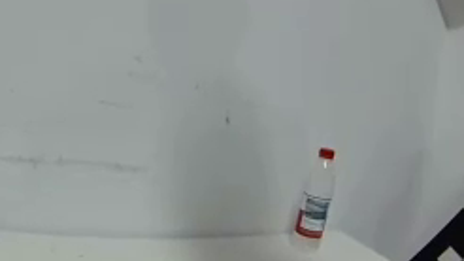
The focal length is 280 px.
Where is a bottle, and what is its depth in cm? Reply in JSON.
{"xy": [321, 186], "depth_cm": 59.1}
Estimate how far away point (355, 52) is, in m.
0.73
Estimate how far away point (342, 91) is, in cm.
72.2
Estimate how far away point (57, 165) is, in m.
0.49
